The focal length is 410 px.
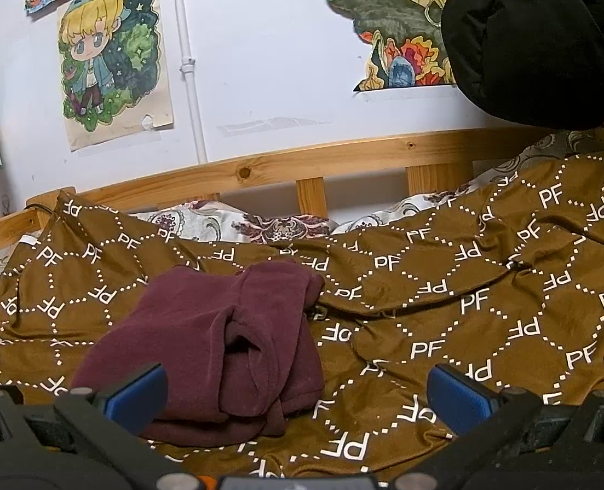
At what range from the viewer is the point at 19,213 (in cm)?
66.2

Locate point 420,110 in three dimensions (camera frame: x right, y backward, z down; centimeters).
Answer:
(21.7, -69.7, -24.8)

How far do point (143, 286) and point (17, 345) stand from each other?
0.19 metres

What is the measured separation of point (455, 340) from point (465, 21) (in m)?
0.37

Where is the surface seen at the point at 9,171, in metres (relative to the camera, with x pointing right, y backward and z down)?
(-0.707, -0.791, -0.191)

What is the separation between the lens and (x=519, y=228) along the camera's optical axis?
0.44 m

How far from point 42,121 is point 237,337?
777 mm

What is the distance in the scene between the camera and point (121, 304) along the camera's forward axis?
18.91 inches

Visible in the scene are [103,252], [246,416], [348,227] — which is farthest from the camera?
[348,227]

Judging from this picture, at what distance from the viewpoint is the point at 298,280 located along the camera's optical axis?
0.40 metres

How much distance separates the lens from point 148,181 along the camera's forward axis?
0.71 meters

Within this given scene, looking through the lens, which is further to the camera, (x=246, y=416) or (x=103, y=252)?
(x=103, y=252)

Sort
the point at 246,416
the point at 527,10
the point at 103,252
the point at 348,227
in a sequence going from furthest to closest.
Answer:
1. the point at 348,227
2. the point at 103,252
3. the point at 527,10
4. the point at 246,416

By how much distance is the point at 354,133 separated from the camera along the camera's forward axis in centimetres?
71.9

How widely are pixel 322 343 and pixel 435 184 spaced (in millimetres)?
384

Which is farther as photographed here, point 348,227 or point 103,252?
point 348,227

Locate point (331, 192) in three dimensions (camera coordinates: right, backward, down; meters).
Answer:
(0.050, -0.701, -0.091)

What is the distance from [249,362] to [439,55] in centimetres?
64.7

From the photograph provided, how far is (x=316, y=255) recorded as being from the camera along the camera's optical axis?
0.54 m

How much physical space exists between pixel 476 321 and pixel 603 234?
0.18 m

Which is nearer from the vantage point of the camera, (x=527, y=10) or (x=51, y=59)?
(x=527, y=10)

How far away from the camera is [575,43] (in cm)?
32.8

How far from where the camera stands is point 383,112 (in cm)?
70.5
